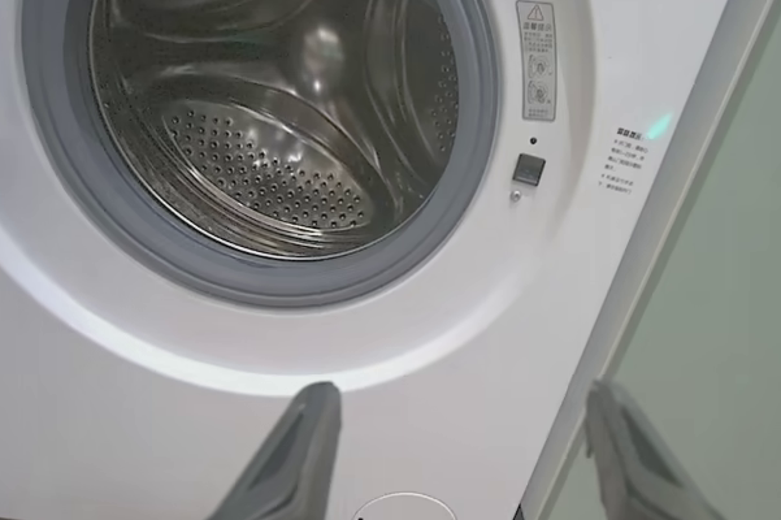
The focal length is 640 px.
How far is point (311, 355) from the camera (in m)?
0.580
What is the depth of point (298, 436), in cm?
9.6
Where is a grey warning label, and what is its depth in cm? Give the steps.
Pixel: (533, 9)
Edge pixels: (535, 2), (541, 120)
Size in pixels = √((541 - 535)² + (120 - 2)²) = 118 px
Real size ≈ 8.2 cm
Depth = focal length · real size / size in pixels = 640 · 8.2 / 118 = 44.5 cm
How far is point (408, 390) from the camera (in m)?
0.587
